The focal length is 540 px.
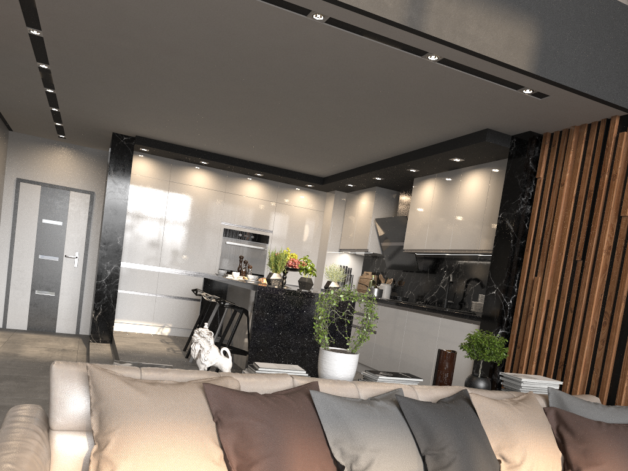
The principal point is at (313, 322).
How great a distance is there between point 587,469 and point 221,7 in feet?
9.88

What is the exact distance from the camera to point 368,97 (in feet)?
13.0

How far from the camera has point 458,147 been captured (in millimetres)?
4605

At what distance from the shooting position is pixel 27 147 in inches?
285

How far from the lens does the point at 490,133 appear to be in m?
4.30

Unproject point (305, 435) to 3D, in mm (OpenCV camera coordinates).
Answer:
(-34, 428, 2049)

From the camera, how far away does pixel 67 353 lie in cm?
628

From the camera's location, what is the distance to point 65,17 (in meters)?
3.32

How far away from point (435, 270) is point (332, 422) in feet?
14.3

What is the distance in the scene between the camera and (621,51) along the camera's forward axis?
3.41 meters

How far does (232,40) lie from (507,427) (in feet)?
9.05

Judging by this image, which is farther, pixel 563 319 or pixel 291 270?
pixel 291 270

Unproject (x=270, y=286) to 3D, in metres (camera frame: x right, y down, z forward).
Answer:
(-0.36, -0.30, 4.49)

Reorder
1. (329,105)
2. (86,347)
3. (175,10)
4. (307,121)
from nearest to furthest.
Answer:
(175,10) → (329,105) → (307,121) → (86,347)

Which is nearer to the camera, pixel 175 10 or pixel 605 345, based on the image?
pixel 175 10

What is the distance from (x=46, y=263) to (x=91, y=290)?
677mm

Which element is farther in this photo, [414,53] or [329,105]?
[329,105]

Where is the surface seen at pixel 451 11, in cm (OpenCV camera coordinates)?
(75, -169, 292)

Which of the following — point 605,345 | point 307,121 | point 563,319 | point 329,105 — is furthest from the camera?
point 307,121

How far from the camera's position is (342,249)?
761cm

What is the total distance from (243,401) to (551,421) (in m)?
1.69

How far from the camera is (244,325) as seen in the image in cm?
566

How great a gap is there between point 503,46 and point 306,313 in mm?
2391
